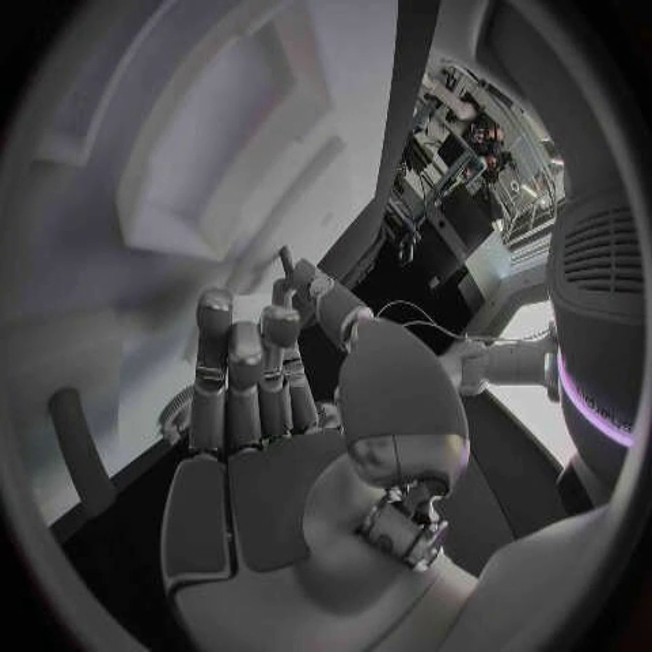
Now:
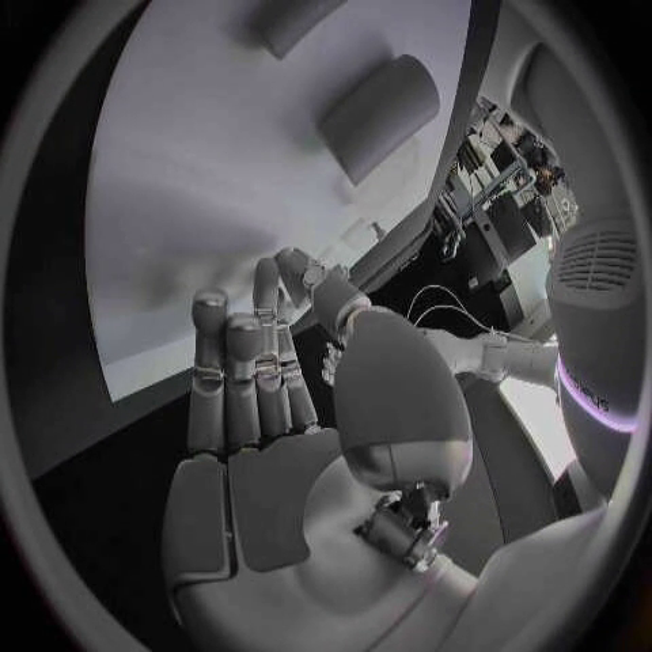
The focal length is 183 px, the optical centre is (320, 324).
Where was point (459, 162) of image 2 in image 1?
[407, 163]
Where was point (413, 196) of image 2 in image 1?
[352, 194]
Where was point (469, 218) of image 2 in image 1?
[422, 218]
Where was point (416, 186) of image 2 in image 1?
[353, 176]
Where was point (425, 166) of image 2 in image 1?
[363, 133]
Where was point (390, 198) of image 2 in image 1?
[305, 201]
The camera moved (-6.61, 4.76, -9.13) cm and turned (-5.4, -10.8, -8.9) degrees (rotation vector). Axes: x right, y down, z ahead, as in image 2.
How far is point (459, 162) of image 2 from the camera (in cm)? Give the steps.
Same point in image 1: (407, 163)
Lens distortion: too large to triangulate
Estimated depth ≈ 77.3 cm
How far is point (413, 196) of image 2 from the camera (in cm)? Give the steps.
Same point in image 1: (352, 194)
Lens distortion: too large to triangulate
Estimated depth ≈ 24.1 cm
